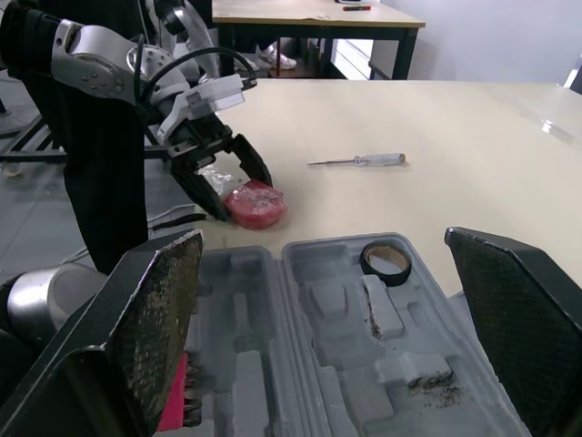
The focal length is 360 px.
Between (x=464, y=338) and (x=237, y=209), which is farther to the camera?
(x=237, y=209)

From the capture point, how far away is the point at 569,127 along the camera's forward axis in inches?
23.59

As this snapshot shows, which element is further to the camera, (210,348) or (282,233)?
(282,233)

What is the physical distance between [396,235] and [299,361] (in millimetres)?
151

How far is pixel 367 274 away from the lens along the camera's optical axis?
299 mm

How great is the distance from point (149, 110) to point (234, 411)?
0.28 m

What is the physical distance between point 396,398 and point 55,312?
0.955 ft

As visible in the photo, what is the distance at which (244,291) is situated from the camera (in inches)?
11.34

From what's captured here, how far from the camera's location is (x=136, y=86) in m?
0.33

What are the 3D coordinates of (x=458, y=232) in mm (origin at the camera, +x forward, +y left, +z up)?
(95, -44, -4)

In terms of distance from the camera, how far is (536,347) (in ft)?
0.21

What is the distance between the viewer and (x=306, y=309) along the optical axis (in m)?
0.27

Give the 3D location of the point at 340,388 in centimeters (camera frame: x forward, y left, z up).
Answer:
(22.2, -3.0, -10.6)

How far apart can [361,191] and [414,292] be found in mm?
158

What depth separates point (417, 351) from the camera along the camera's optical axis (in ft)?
0.81

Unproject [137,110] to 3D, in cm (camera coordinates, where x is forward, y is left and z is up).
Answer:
(34.4, 14.9, 10.4)

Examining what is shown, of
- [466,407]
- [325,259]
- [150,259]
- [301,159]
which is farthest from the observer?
[301,159]

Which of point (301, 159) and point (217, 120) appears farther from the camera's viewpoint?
point (301, 159)

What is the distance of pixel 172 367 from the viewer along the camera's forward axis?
0.246ft

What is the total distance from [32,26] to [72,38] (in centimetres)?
3.1

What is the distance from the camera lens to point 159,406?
6.9 cm

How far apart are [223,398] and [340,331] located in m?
0.09

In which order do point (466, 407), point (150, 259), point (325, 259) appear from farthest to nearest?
point (325, 259), point (466, 407), point (150, 259)
